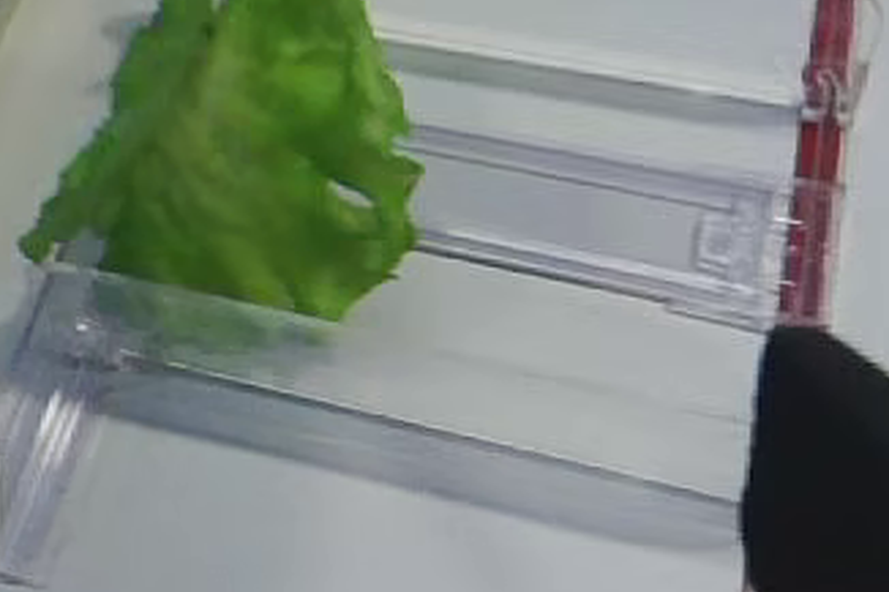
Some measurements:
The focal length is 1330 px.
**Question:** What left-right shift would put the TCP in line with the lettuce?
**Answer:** 3.0 cm to the left

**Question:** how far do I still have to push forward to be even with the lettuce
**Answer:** ~16.5 cm

